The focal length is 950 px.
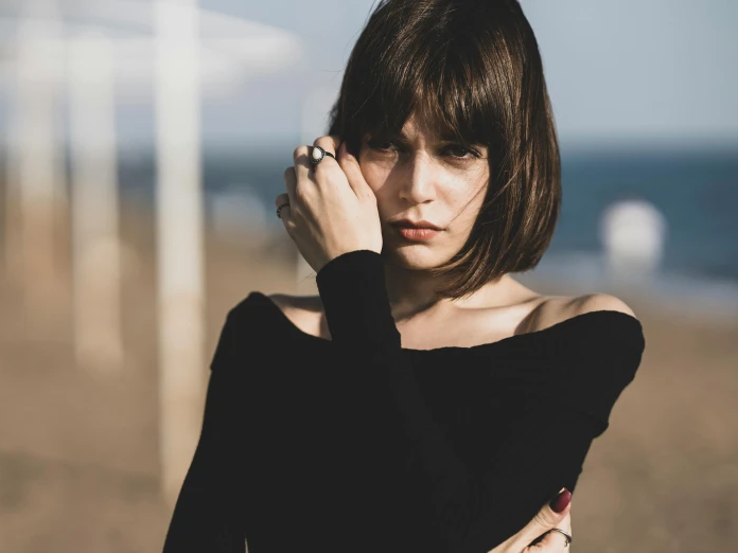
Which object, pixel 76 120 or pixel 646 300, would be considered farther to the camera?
pixel 646 300

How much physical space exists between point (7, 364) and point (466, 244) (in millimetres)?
11956

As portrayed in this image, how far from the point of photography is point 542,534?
1892 mm

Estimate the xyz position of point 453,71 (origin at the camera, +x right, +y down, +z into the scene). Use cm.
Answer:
(17, -41, 189)

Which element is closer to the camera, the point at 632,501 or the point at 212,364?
the point at 212,364

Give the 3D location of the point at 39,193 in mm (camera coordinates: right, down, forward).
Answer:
(-6878, -1739, 19755)

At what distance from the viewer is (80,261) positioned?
1288cm

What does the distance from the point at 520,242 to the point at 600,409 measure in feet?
1.37

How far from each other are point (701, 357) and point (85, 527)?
1033cm

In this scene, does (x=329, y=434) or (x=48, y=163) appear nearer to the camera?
(x=329, y=434)

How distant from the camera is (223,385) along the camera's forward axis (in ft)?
7.23

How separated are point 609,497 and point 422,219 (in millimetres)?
7310

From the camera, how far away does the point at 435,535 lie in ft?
5.59

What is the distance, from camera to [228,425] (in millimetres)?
2158

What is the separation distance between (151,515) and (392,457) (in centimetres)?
674

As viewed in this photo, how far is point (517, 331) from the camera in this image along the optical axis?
2.05m

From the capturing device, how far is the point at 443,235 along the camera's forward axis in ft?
6.57

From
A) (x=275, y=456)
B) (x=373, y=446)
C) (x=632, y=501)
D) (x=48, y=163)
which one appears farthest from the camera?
(x=48, y=163)

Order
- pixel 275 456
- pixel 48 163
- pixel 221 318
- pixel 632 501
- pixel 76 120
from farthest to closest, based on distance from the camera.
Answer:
pixel 48 163 > pixel 221 318 > pixel 76 120 > pixel 632 501 > pixel 275 456

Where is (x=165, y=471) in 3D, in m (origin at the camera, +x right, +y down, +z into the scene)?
(-1.56, 1.50, 7.27)

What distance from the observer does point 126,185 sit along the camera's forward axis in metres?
68.0

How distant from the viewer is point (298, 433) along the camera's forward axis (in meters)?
2.08

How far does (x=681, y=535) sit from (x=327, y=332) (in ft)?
22.4
